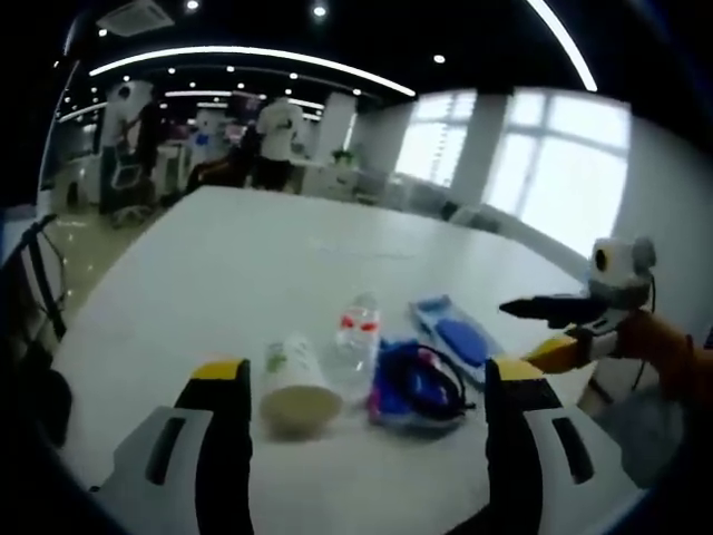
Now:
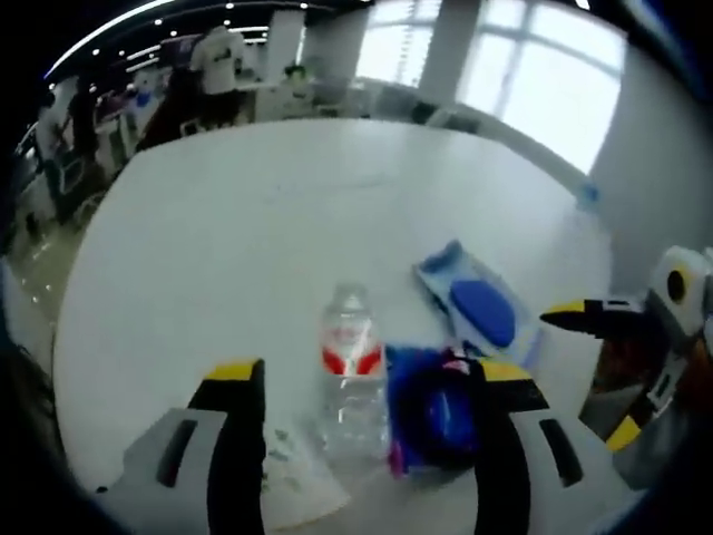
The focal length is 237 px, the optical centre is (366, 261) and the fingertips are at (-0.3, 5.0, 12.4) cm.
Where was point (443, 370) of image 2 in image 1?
[420, 357]
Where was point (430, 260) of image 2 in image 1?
[425, 302]
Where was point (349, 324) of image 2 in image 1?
[357, 316]
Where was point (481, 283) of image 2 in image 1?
[464, 325]
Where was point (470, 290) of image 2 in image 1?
[454, 326]
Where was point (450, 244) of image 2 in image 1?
[443, 296]
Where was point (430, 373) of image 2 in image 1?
[410, 355]
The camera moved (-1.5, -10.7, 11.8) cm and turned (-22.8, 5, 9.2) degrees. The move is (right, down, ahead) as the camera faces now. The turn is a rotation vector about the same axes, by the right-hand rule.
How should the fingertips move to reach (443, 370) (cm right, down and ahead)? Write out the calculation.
Same point in image 1: (420, 357)
Lens distortion: large, but it has little effect on this depth
With the camera's turn undone = (420, 357) rotated by (22.8, -5, -9.2) degrees = (402, 250)
Disparity in y = 250 − 370 = -120 px
Pixels from centre = 250 − 261 = -11 px
Depth = (focal length × move down − pixels from centre × move ahead) / disparity = (237 × (-10.7) − (-11) × 11.8) / (-120) = (-2535.9 − (-129.8)) / (-120) = -2406.1 / (-120) = 20.1 cm
Right of the camera ≈ 7.4 cm
Down from the camera ≈ 10.4 cm
Offset = (right, down, depth) − fingertips = (7.4, 10.4, 20.1) − (-0.3, 5.0, 12.4) = (7.7, 5.4, 7.7) cm
Would the fingertips close on that exact spot? no
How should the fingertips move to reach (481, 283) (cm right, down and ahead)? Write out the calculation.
Same point in image 1: (464, 325)
Lens distortion: small
With the camera's turn undone = (464, 325) rotated by (22.8, -5, -9.2) degrees = (440, 215)
Disparity in y = 215 − 283 = -68 px
Pixels from centre = 215 − 261 = -46 px
Depth = (focal length × move down − pixels from centre × move ahead) / disparity = (237 × (-10.7) − (-46) × 11.8) / (-68) = (-2535.9 − (-542.8)) / (-68) = -1993.1 / (-68) = 29.3 cm
Right of the camera ≈ 15.6 cm
Down from the camera ≈ 3.0 cm
Offset = (right, down, depth) − fingertips = (15.6, 3.0, 29.3) − (-0.3, 5.0, 12.4) = (15.9, -2.0, 16.9) cm
Would the fingertips close on that exact spot? no
